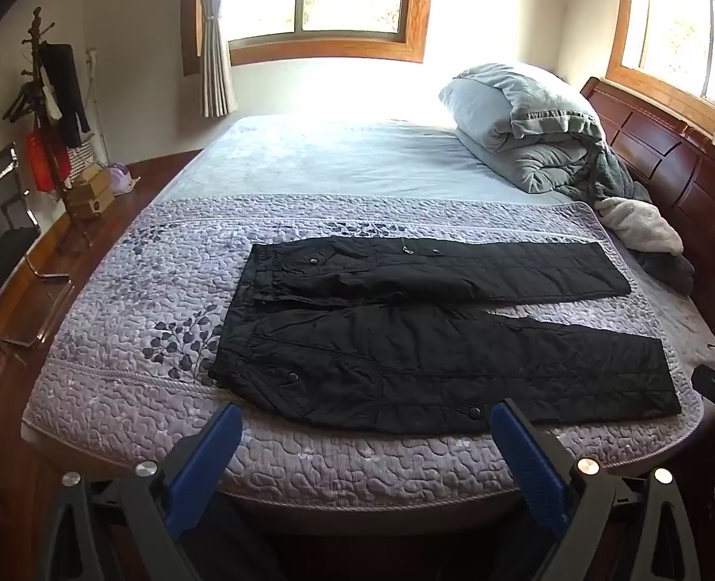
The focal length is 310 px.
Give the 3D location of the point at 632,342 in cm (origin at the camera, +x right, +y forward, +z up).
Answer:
(61.7, 48.6, -10.2)

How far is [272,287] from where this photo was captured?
560 mm

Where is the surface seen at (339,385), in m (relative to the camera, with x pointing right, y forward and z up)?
(-0.027, 0.427, -0.134)

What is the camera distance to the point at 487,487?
0.345m

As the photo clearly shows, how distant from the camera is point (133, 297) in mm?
539

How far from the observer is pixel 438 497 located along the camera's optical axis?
0.344 metres

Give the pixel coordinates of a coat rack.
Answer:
[43, 120]

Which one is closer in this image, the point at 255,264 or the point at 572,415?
the point at 572,415

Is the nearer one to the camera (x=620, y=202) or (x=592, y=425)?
(x=592, y=425)

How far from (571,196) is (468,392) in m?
1.018

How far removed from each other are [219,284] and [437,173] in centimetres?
83.5

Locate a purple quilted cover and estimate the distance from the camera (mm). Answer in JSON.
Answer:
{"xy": [129, 353], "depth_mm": 439}

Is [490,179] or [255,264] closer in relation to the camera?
[255,264]

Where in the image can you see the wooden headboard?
[671, 171]

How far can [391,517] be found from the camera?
0.342 m

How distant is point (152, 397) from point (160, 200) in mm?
758

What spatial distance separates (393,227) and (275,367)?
0.474 m

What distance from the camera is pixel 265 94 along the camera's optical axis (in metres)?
1.810

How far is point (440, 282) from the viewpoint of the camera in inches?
21.63

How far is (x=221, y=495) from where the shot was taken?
32.5 centimetres

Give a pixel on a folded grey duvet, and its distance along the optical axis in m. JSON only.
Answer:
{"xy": [529, 120], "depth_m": 0.870}
